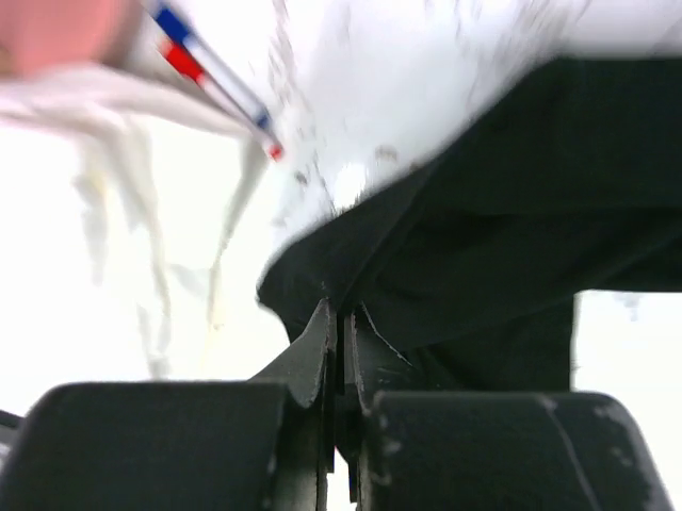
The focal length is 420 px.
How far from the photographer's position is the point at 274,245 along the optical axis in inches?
12.09

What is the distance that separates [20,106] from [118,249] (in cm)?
10.7

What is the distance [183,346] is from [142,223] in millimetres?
96

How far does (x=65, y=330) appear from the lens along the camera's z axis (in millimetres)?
269

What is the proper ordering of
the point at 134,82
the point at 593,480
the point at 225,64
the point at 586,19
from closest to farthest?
the point at 593,480 → the point at 586,19 → the point at 134,82 → the point at 225,64

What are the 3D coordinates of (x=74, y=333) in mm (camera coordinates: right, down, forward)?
(-177, 50, 268)

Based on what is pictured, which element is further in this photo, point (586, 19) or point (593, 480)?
point (586, 19)

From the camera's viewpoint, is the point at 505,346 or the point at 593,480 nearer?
the point at 593,480

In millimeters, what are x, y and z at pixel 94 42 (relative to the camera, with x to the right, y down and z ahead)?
(-166, -141, 271)

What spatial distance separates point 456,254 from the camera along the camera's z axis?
26.8 cm

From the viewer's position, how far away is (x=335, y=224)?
288mm

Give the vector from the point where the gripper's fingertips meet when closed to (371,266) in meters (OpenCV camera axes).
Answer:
(0.017, -0.012, 0.124)

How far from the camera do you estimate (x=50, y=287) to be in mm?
263

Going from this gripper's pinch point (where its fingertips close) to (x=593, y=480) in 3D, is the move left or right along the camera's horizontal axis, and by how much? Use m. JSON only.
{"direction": "right", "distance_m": 0.020}

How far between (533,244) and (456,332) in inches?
2.95

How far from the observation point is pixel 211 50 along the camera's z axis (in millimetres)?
286

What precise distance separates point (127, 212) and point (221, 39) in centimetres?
13.5

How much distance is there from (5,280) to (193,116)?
0.161m

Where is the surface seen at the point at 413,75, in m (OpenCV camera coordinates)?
(0.043, -0.116, 0.264)

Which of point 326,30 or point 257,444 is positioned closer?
point 257,444

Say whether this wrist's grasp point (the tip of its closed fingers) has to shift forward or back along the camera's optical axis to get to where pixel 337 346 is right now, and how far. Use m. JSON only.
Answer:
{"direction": "back", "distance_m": 0.042}

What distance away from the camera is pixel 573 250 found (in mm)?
256

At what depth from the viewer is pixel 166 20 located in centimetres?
27.8

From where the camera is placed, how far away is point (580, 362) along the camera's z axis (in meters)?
0.281

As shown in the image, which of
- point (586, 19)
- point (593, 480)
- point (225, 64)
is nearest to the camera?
point (593, 480)

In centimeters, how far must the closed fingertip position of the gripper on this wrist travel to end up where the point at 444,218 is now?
14.3

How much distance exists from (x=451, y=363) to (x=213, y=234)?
0.613 ft
